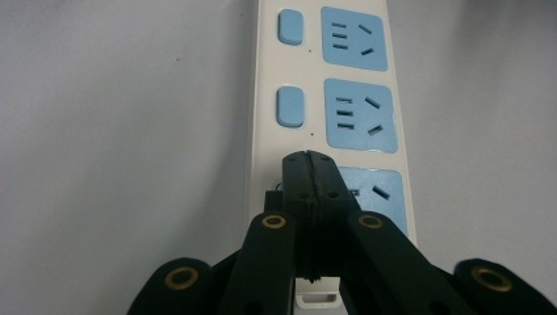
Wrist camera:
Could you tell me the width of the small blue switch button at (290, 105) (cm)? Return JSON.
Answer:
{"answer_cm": 1.2}
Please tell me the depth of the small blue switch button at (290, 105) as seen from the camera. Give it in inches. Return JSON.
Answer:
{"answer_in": 4.9}
